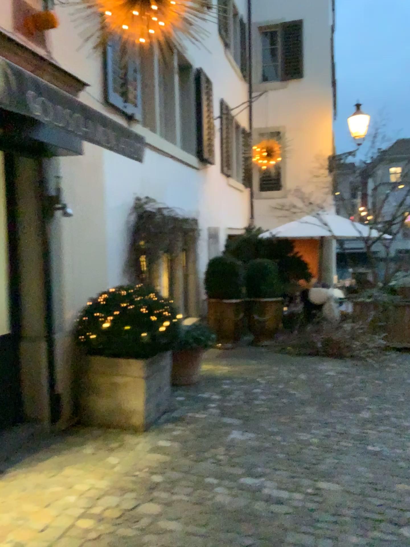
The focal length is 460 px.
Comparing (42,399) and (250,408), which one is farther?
(250,408)

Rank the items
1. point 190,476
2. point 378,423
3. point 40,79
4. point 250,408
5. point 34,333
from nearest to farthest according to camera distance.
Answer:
point 40,79 → point 190,476 → point 34,333 → point 378,423 → point 250,408

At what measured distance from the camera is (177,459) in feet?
9.91

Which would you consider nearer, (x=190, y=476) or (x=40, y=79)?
(x=40, y=79)

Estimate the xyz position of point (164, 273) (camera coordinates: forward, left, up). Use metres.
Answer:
(4.88, 0.42, -0.06)

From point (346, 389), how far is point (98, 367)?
2.65m

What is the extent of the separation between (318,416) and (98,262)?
7.87 ft

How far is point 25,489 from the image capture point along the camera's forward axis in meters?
2.56

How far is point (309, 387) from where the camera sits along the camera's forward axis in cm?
488

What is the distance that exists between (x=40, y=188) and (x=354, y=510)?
2.97 meters

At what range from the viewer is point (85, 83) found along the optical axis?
383 centimetres

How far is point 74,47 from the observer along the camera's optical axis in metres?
3.70

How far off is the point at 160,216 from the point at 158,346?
1652mm

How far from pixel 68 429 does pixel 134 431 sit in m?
0.51

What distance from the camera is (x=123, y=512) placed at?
2.37 m

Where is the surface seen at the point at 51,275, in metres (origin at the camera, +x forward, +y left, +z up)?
(3.51, 1.18, -0.06)

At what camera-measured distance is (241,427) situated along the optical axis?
3.64 m

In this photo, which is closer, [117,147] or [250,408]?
[117,147]

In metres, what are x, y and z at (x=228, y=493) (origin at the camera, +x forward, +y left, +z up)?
(2.60, -0.14, -1.29)

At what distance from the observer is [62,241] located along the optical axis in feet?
12.0

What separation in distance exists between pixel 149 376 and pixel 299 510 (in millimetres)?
1637

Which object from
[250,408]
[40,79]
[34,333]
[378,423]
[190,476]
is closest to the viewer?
[40,79]

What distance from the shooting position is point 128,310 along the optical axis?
3.60 metres
